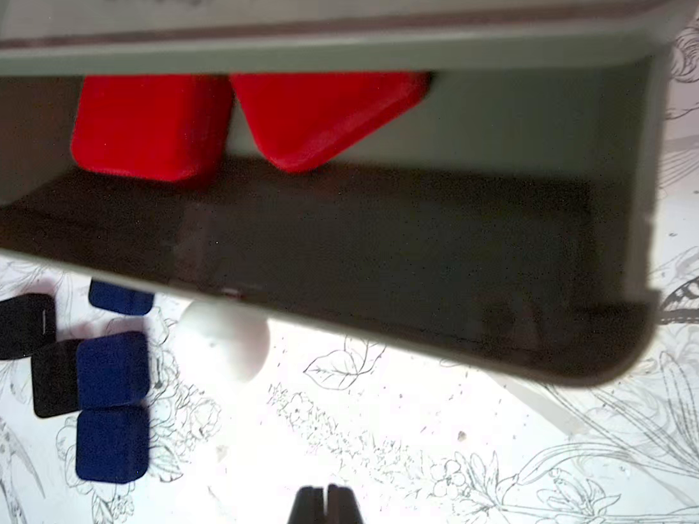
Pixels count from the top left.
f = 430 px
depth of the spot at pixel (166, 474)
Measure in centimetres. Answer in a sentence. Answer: Looking through the camera, the spot at pixel (166, 474) is about 33.8 cm away.
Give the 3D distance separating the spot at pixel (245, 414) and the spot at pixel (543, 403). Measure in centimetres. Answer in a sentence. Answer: Between the spot at pixel (245, 414) and the spot at pixel (543, 403), the distance is 20.6 cm.
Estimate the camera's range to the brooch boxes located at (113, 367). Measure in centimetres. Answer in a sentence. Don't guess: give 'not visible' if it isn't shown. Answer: Looking through the camera, the brooch boxes located at (113, 367) is about 33.8 cm away.
